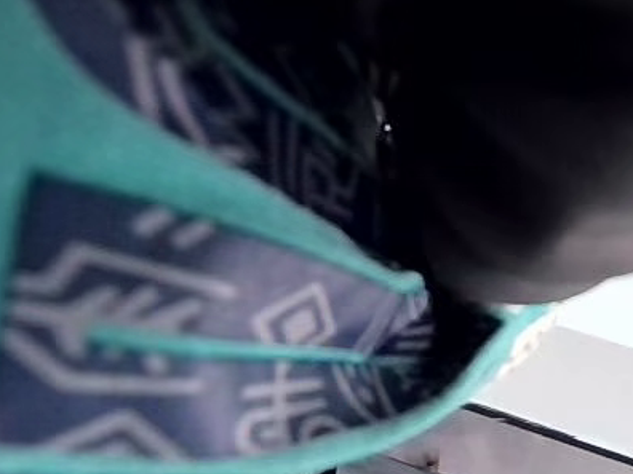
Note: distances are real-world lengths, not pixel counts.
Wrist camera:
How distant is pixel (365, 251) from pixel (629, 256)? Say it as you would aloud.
thirty-seven millimetres
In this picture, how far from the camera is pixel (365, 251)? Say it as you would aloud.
seventy-one millimetres
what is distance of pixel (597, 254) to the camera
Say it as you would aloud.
sixty-one millimetres
